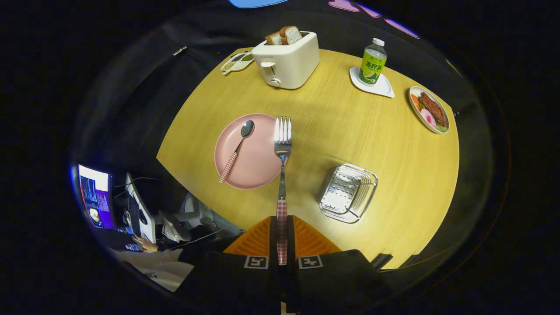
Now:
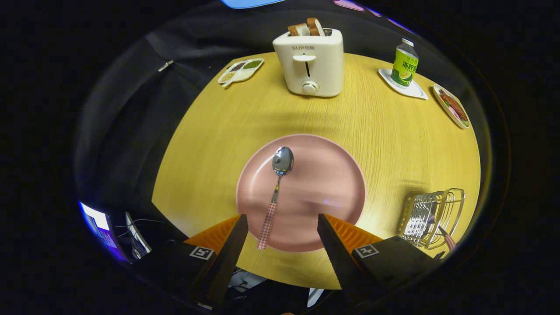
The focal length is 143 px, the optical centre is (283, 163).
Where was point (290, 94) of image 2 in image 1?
[266, 84]
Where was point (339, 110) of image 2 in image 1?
[295, 99]
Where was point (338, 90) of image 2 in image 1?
[299, 84]
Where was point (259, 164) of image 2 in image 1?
[232, 129]
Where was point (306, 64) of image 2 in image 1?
[271, 67]
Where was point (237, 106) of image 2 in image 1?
[229, 90]
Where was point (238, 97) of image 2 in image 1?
[232, 83]
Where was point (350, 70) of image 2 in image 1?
[324, 67]
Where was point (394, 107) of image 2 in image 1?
[346, 100]
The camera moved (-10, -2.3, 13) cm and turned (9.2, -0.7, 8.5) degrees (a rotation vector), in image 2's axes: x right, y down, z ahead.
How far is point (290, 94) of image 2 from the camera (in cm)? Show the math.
In image 1: (266, 84)
Lens distortion: too large to triangulate
Depth by eye: about 30.5 cm
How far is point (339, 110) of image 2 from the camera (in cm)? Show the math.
In image 1: (295, 99)
Lens distortion: too large to triangulate
Depth by eye: about 25.8 cm
